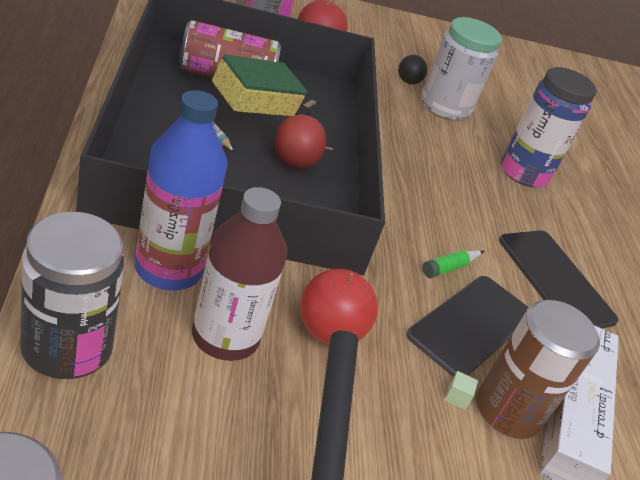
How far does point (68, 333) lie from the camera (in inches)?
24.37

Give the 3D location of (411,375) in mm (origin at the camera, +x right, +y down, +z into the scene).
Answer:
(86, 128, 762)

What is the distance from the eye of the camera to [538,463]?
0.722m

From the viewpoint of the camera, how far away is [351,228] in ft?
2.654

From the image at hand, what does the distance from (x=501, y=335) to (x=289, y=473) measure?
0.942ft

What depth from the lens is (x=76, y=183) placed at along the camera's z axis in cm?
84.4

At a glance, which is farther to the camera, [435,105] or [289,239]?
[435,105]

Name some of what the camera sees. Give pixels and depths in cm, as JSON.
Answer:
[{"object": "box", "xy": [584, 421], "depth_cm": 71.9}, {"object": "ball", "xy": [412, 69], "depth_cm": 116.5}]

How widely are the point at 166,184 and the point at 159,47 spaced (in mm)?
460

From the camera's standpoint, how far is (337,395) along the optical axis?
57.1cm

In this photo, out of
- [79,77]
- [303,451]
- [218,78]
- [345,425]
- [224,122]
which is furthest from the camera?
[79,77]

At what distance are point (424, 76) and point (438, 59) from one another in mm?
70

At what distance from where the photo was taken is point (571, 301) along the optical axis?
89.4cm

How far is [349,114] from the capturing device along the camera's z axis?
1082 mm

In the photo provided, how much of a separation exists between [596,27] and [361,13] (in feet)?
7.593

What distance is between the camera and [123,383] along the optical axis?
26.49 inches

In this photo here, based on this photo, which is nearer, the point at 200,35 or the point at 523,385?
the point at 523,385

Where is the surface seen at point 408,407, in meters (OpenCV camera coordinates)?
(0.080, 0.152, 0.732)
